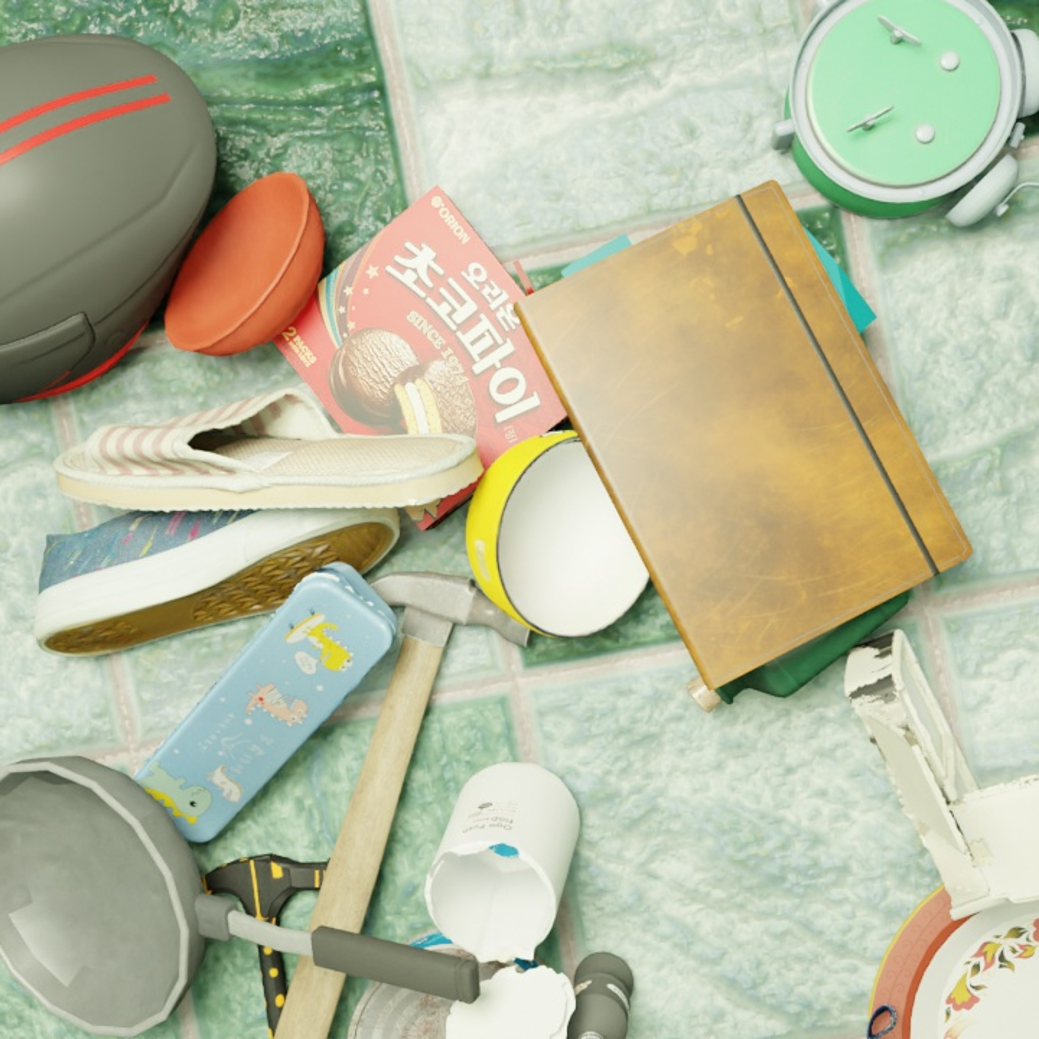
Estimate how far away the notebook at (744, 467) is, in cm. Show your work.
Edge pixels: (651, 235), (844, 625)
Real size across the line of sight ≈ 23.6 cm
Size in the image = √((844 - 651)² + (625 - 235)²) = 435 px
Focal length ≈ 1320 px
Distance from the camera = focal length · real size / size in the image = 1320 · 23.6 / 435 = 71.6 cm
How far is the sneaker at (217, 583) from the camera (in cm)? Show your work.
Edge pixels: (35, 606), (399, 512)
Real size across the line of sight ≈ 22.6 cm
Size in the image = √((399 - 35)² + (606 - 512)²) = 376 px
Distance from the camera = focal length · real size / size in the image = 1320 · 22.6 / 376 = 79.3 cm
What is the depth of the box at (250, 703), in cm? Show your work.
Edge pixels: (370, 584), (167, 812)
Real size across the line of sight ≈ 17.9 cm
Size in the image = √((370 - 167)² + (812 - 584)²) = 305 px
Distance from the camera = focal length · real size / size in the image = 1320 · 17.9 / 305 = 77.5 cm
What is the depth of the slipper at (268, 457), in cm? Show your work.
Edge pixels: (54, 460), (480, 460)
Real size across the line of sight ≈ 23.8 cm
Size in the image = 480 - 54 = 426 px
Distance from the camera = focal length · real size / size in the image = 1320 · 23.8 / 426 = 73.7 cm
